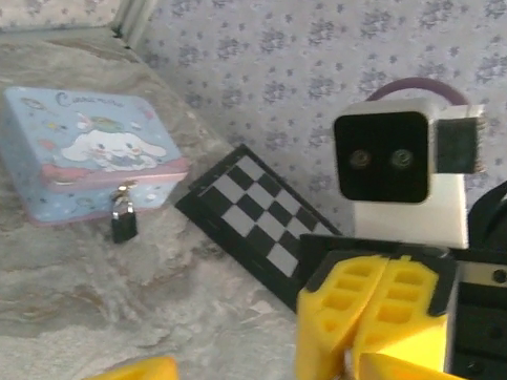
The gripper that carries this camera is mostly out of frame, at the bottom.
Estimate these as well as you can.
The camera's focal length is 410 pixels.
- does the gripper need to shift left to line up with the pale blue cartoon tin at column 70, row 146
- Yes
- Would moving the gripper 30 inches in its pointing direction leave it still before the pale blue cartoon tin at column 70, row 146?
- No
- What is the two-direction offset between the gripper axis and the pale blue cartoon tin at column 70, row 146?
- Left by 7.7 inches, down by 1.4 inches
